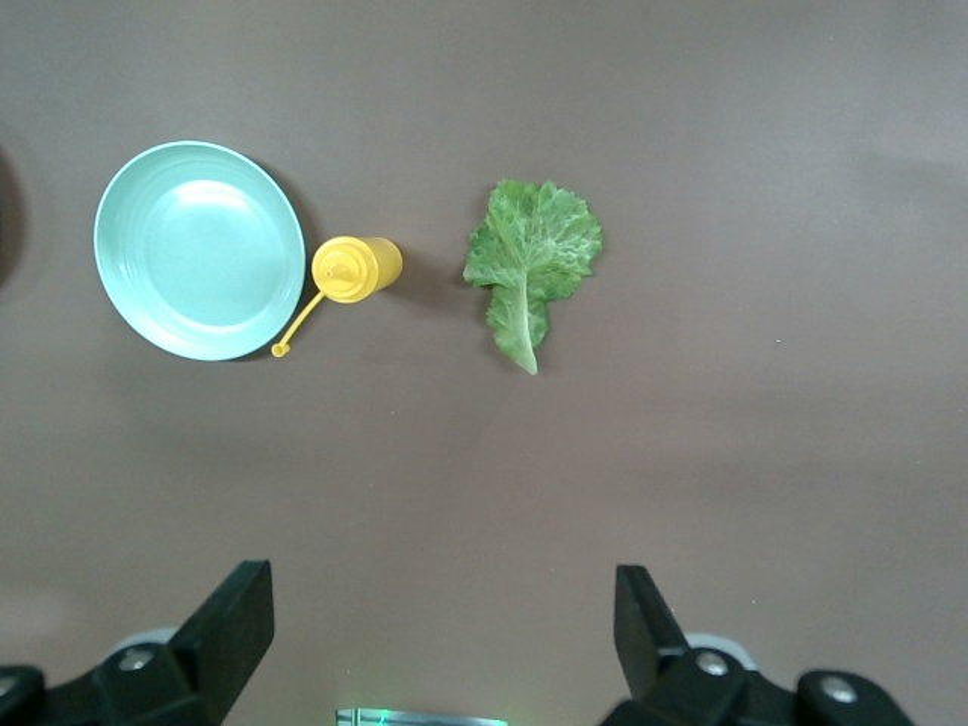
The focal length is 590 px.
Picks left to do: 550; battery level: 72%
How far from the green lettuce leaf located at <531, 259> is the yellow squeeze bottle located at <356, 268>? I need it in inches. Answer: 7.1 in
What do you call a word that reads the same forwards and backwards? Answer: A palindrome
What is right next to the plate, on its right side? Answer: A yellow squeeze bottle
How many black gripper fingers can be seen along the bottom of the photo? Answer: There are two black gripper fingers.
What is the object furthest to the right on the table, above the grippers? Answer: It is a green lettuce leaf.
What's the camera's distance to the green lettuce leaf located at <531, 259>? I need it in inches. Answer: 20.9 in
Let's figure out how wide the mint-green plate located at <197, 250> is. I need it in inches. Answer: 7.8 in
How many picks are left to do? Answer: 550 picks
